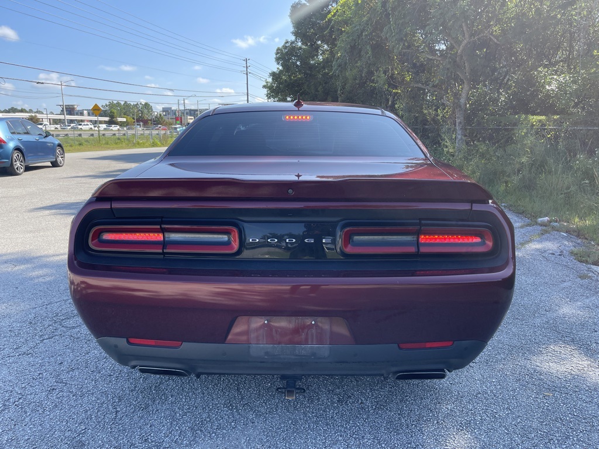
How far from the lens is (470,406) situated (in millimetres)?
2420

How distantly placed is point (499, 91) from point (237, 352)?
1406 cm

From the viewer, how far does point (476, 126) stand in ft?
44.0

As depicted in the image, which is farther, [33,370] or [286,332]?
[33,370]

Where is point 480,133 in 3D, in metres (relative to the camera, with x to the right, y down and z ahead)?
(5.17, -2.61, 13.12)

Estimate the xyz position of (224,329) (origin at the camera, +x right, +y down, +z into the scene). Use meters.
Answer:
(-0.32, 0.45, 1.96)

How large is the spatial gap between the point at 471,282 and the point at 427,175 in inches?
21.4

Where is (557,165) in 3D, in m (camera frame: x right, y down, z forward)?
(4.66, -1.07, 8.29)

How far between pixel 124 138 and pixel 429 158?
4099 centimetres

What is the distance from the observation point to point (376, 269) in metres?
1.96

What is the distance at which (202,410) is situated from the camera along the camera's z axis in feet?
7.83

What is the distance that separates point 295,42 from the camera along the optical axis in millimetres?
31031

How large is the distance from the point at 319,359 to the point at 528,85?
13.6m

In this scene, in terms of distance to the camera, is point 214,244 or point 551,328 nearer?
point 214,244

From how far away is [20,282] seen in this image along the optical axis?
430 cm

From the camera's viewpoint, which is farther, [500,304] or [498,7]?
[498,7]

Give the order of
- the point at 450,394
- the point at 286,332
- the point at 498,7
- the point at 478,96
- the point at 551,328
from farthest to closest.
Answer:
the point at 478,96
the point at 498,7
the point at 551,328
the point at 450,394
the point at 286,332

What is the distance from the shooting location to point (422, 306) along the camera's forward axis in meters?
1.95

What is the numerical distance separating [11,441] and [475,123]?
45.8 ft

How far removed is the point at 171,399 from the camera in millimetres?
2494

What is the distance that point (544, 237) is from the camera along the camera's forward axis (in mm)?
5844

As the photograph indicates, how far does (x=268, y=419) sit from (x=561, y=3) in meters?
12.8

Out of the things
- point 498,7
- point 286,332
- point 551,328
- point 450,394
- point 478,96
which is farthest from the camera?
point 478,96
